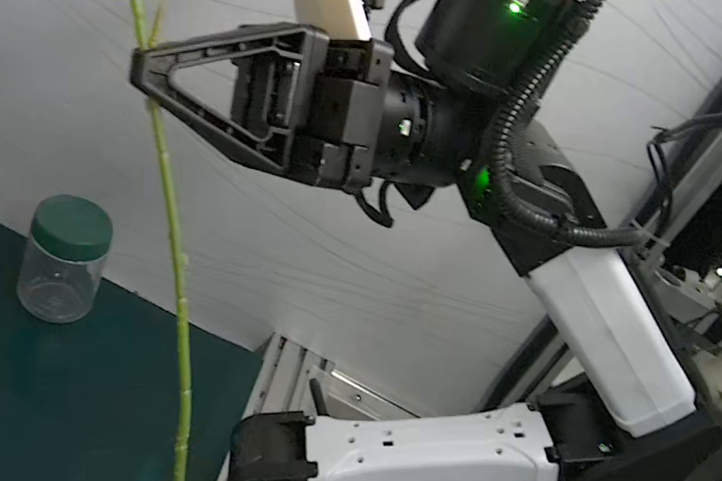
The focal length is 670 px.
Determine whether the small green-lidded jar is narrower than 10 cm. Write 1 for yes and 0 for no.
1
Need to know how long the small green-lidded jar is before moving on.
Around 13.1 cm.
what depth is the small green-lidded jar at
Around 69.0 cm.
